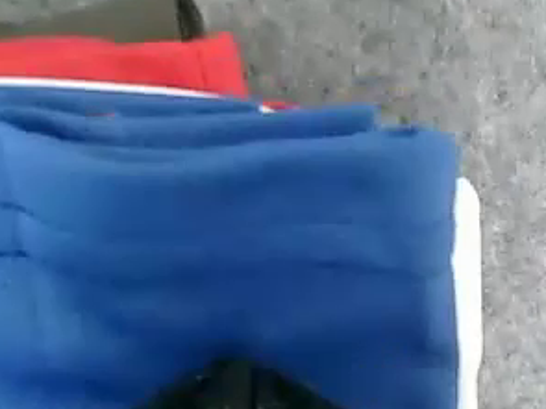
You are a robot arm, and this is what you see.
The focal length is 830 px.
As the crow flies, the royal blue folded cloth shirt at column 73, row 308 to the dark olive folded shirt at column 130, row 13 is 0.060m.
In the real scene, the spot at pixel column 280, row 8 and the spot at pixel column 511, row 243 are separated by 0.075m, point to point.
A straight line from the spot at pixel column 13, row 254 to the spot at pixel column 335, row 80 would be 0.087m long.
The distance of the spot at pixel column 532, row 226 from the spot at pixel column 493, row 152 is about 0.020m.
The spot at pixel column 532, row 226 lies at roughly 0.192m from the camera.
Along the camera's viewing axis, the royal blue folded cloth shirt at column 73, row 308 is 0.131m out.
